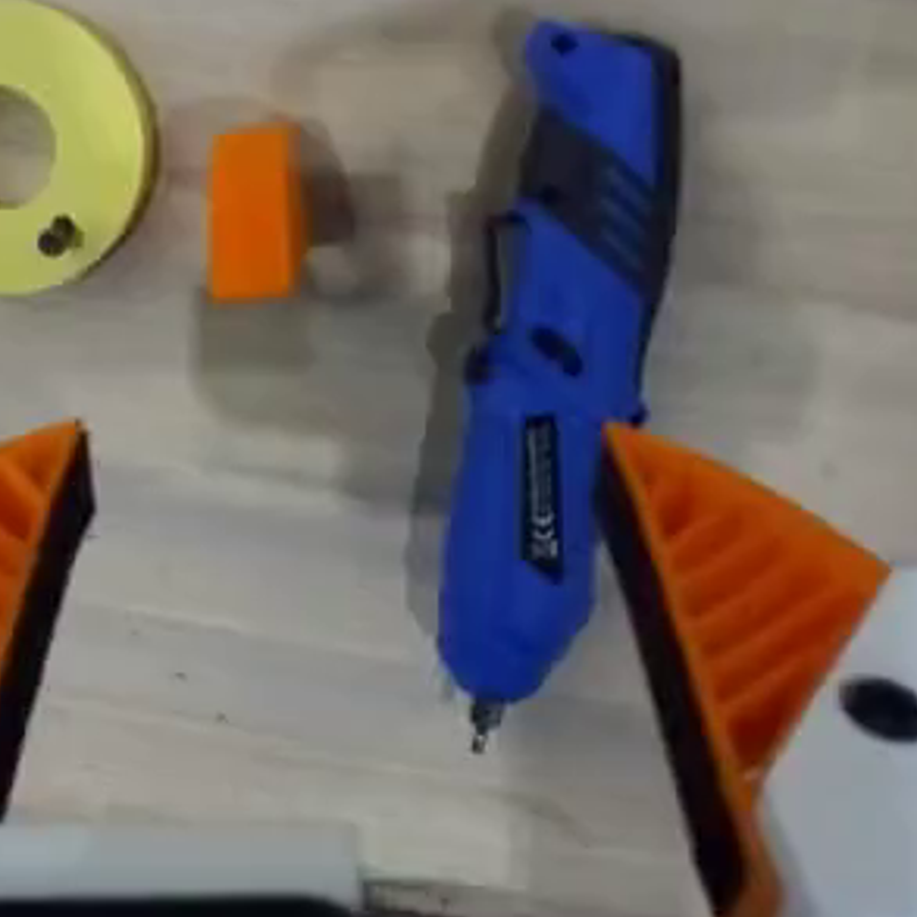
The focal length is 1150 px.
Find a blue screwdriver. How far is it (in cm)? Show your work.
Location: (574, 245)
Edge pixels: (505, 710), (610, 35)
Span in pixels = √((610 − 505)² + (710 − 35)²) = 683 px
Real span ≈ 20.1 cm
Depth = focal length × real span ÷ span in pixels = 1150 × 20.1 ÷ 683 = 33.8 cm
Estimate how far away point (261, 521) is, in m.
0.38
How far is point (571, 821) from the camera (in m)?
0.41
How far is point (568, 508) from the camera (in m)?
0.33
